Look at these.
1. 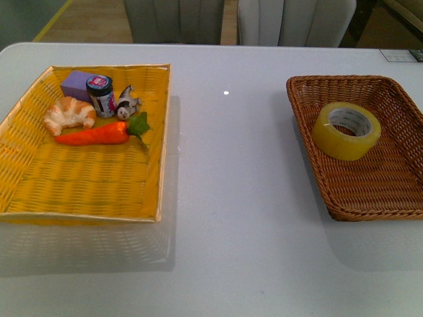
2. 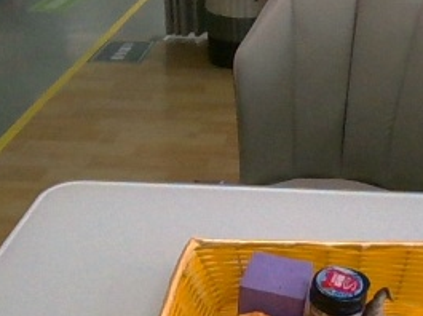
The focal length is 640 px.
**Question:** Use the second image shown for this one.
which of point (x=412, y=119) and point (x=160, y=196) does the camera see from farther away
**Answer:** It's point (x=412, y=119).

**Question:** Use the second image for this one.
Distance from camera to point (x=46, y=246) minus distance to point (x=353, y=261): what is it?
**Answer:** It's 15.6 centimetres deeper.

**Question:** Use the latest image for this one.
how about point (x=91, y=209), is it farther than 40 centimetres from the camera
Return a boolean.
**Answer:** True

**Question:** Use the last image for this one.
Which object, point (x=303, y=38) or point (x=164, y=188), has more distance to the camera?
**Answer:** Point (x=303, y=38), by depth.

